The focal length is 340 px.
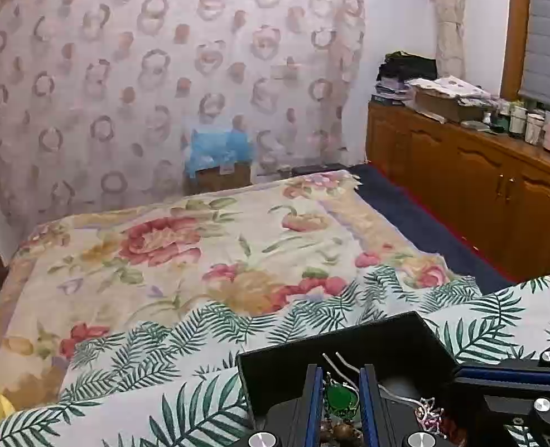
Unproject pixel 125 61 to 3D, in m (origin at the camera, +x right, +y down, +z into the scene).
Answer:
(-0.833, -0.900, 1.592)

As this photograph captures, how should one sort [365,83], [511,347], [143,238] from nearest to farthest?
[511,347] < [143,238] < [365,83]

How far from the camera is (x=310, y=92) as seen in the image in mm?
1969

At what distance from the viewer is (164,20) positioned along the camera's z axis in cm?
156.8

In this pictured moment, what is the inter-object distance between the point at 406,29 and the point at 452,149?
1.05 metres

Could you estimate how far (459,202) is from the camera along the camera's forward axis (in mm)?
1507

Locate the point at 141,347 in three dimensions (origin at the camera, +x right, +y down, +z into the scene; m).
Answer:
(-0.264, 0.220, 0.592)

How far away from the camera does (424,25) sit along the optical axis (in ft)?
6.36

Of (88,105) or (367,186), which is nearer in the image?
(367,186)

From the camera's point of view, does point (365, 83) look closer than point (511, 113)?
No

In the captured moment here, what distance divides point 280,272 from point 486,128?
1318mm

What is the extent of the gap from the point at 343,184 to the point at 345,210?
21.0cm

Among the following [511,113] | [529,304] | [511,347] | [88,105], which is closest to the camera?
[511,347]

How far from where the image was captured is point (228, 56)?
5.829ft

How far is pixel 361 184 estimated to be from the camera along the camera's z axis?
4.391 feet

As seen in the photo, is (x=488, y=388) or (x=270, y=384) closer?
(x=488, y=388)

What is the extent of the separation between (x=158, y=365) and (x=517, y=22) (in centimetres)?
217.7

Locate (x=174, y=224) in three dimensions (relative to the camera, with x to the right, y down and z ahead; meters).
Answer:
(-0.338, -0.008, 1.120)

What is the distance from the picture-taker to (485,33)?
1.53m

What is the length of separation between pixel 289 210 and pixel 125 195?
3.895 ft

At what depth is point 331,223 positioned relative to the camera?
41.99 inches

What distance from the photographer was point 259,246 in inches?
38.50

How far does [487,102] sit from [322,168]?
1.07 m
